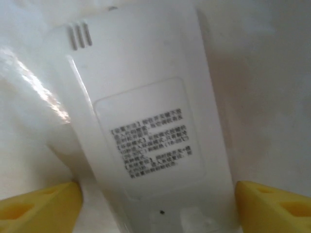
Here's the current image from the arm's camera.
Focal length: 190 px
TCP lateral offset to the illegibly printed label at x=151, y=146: 2 mm to the left
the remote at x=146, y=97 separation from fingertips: 51 mm
